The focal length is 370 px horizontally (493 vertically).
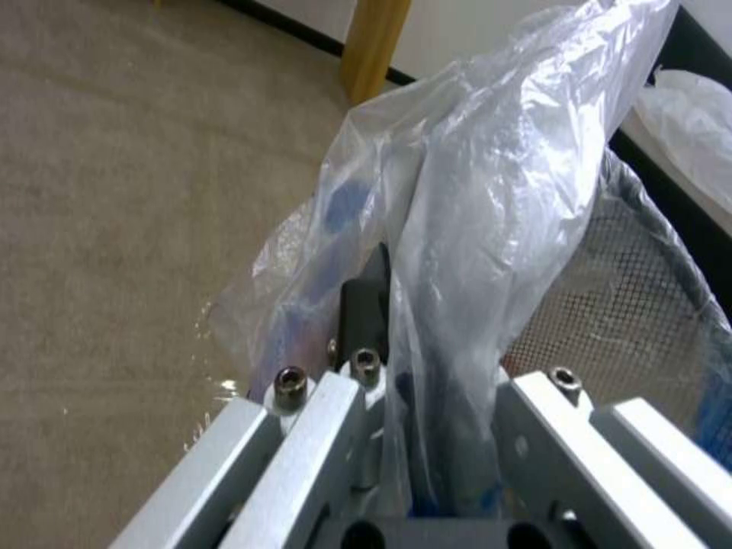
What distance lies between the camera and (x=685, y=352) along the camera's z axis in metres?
0.18

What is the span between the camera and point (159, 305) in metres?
0.62

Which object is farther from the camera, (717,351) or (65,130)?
(65,130)

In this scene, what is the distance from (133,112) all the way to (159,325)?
19.09 inches

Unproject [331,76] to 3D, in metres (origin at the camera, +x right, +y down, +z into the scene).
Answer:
(-0.138, -0.594, 1.515)

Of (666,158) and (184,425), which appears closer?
(184,425)

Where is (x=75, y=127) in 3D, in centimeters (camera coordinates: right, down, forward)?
(-60.3, -22.3, 76.8)

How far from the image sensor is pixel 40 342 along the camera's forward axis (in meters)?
0.51

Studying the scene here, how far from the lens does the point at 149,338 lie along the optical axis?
0.58m

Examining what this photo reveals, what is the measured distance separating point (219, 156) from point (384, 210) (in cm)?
89.2

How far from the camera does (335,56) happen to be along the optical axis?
1663 mm

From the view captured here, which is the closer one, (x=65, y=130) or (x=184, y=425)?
(x=184, y=425)

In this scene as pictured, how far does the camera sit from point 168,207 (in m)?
0.75

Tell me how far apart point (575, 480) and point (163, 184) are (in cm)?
87.0

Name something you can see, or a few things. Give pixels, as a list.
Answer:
- bag (489, 199)

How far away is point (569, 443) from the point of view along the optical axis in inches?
2.75

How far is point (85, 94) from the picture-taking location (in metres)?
0.84

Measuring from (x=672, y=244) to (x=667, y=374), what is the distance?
49 mm
